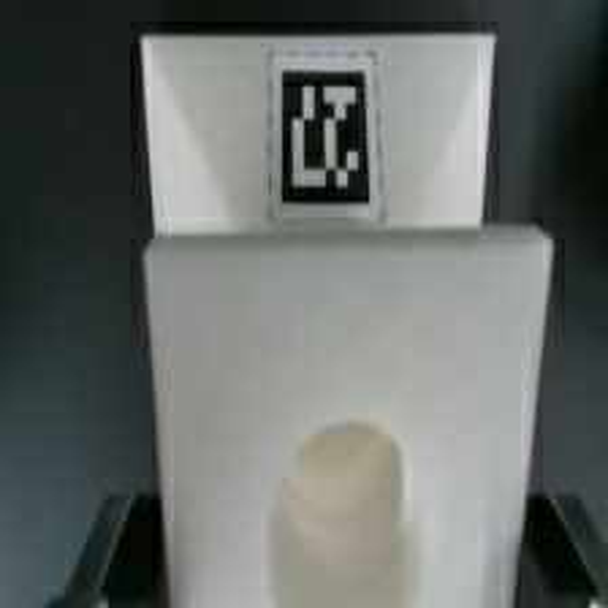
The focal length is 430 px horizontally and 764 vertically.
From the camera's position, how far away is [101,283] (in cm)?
12.4

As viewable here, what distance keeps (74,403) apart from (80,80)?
5.4cm

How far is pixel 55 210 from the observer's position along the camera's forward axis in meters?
0.119

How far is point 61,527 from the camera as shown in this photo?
13.7 cm

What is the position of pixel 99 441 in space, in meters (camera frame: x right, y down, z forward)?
(-0.064, 0.025, 0.133)

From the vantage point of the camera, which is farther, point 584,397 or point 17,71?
point 584,397

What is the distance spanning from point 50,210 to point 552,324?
0.149 meters

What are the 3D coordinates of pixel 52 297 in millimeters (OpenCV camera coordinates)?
(-73, 0, 124)

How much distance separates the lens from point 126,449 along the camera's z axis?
0.134 meters

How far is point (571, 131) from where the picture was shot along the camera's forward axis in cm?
12.3

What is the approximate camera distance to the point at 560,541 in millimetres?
74

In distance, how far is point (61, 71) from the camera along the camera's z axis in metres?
0.113

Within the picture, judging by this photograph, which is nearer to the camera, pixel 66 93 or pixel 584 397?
pixel 66 93

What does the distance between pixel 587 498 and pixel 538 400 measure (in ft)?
0.099

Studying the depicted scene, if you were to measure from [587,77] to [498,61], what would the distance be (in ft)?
0.087

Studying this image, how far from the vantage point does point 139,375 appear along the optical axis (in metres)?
0.130

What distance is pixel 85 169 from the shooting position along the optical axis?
11.8 centimetres

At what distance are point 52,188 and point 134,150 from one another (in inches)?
0.92

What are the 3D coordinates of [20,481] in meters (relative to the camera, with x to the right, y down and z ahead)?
(-0.090, 0.032, 0.134)

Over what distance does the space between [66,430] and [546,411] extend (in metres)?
0.151
